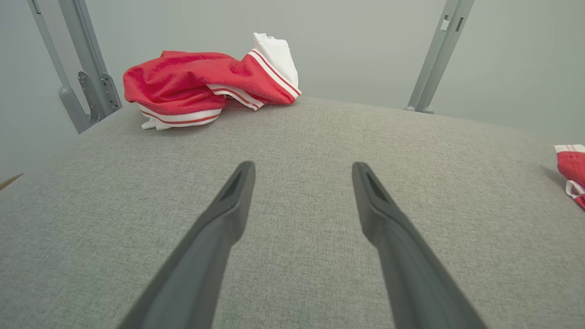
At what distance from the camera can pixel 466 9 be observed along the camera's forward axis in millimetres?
549

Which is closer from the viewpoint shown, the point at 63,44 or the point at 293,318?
the point at 293,318

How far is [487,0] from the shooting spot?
534 mm

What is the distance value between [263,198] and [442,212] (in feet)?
0.525

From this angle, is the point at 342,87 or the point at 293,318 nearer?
the point at 293,318

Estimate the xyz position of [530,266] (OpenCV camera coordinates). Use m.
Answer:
(0.185, 0.079, 0.180)

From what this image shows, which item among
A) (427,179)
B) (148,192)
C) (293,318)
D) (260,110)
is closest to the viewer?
(293,318)

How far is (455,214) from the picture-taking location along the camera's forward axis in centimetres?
21.5

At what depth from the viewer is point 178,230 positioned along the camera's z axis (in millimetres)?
187

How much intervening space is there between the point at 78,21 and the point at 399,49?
32.05 inches

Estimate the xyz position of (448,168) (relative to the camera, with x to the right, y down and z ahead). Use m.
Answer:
(0.172, 0.004, 0.266)

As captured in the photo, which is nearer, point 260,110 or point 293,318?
point 293,318

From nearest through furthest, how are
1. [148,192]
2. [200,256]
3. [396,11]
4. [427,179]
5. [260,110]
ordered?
1. [200,256]
2. [148,192]
3. [427,179]
4. [260,110]
5. [396,11]

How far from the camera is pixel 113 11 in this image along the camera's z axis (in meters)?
0.583

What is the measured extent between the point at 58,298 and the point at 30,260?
42 mm

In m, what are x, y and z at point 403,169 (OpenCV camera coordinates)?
(0.119, 0.005, 0.259)

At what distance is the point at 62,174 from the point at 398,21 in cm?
68.9

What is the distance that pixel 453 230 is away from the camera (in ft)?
0.665

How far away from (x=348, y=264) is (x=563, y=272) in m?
0.168

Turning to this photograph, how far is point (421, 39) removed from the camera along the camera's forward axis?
0.591 metres

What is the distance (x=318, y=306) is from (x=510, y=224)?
189 millimetres

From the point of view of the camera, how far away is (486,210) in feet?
0.725

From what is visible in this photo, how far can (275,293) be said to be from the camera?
159 millimetres
